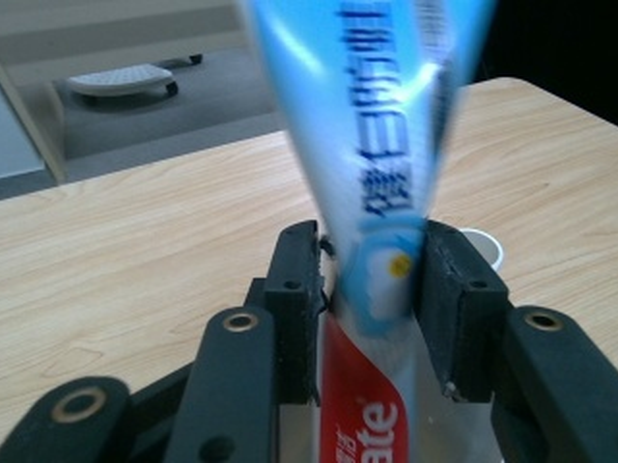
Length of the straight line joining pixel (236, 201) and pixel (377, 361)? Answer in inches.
10.4
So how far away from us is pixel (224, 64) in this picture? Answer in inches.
83.1
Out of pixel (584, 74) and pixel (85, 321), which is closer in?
pixel (85, 321)
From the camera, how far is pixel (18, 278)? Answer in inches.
11.3
